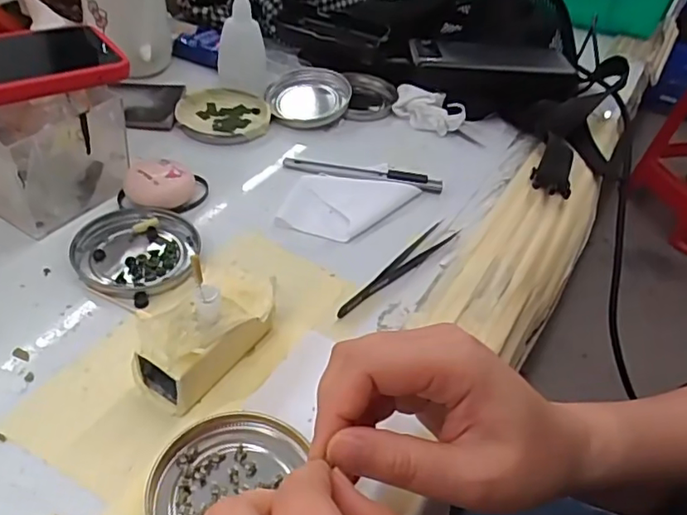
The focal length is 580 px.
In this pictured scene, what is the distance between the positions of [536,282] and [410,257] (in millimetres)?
86

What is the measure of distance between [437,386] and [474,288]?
0.168 meters

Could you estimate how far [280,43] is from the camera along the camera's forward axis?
598mm

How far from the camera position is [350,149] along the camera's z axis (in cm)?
49.2

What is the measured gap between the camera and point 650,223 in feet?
5.411

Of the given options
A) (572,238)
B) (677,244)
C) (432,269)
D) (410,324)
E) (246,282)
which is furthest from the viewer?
(677,244)

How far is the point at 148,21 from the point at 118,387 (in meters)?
0.351

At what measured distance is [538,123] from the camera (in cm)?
52.2

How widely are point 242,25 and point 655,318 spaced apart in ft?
5.418

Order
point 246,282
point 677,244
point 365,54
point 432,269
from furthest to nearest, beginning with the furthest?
point 677,244 → point 365,54 → point 432,269 → point 246,282

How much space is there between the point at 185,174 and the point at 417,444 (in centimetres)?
27.3

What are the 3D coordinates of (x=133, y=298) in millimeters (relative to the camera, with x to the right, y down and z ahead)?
(-126, 25, 343)

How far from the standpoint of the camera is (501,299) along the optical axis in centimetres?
38.4

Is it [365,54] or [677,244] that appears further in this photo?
[677,244]

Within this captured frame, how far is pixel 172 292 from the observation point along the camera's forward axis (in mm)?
353

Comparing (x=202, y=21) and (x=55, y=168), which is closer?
(x=55, y=168)

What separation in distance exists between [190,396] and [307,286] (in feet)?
0.361

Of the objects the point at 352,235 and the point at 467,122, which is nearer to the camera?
the point at 352,235

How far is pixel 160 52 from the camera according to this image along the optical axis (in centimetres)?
54.0

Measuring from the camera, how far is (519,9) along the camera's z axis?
2.039 ft

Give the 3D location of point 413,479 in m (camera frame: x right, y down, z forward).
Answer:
(0.026, 0.082, 0.214)

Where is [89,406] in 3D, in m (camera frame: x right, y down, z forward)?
(-0.132, 0.077, 0.292)

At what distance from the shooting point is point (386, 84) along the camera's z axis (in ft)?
1.894
